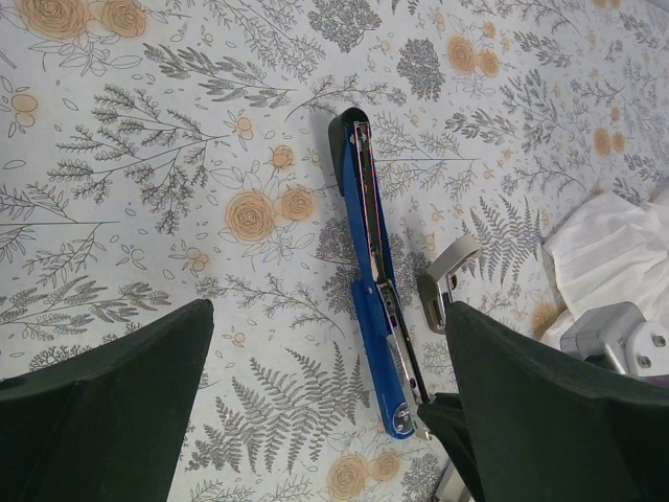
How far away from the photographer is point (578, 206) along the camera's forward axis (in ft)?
1.686

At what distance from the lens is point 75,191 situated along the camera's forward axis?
0.261 m

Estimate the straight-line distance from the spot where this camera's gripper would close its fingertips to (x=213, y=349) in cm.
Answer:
18.1

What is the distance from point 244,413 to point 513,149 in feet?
1.290

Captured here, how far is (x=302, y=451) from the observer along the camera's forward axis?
33.1 centimetres

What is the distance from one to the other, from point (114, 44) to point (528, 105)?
1.400 feet

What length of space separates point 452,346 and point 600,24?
0.622 metres

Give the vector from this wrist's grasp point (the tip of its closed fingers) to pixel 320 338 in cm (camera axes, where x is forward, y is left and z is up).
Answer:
(19.1, 1.0, -5.0)

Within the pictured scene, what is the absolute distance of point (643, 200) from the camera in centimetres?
58.8

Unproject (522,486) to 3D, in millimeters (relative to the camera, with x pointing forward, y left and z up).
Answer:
(89, -41, -51)

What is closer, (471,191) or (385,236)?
(385,236)

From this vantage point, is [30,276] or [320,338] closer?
[30,276]

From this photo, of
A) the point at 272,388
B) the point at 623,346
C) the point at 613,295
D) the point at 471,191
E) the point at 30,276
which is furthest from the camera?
the point at 613,295

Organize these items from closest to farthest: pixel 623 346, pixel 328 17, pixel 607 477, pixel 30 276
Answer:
pixel 607 477 → pixel 623 346 → pixel 30 276 → pixel 328 17

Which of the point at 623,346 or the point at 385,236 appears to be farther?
the point at 385,236

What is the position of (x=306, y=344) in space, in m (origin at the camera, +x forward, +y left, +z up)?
(0.335, 0.025, -0.072)

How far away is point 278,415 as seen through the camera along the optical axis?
12.68 inches

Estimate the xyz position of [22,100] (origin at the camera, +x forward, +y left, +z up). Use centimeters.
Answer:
(24.9, 19.5, 9.6)

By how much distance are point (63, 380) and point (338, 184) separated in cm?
29.3

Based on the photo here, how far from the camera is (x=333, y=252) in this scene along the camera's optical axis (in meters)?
0.348

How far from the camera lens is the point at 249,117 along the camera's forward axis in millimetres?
316

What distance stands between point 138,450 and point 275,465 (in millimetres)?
256

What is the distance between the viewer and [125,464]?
8.9cm

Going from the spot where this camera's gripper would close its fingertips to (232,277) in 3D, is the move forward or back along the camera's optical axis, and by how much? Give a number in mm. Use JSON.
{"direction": "forward", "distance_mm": 158}

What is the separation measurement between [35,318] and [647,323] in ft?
1.125

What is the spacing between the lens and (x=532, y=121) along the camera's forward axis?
1.561 feet

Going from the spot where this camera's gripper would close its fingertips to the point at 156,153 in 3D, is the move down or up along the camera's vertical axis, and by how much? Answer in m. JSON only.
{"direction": "up", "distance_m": 0.091}
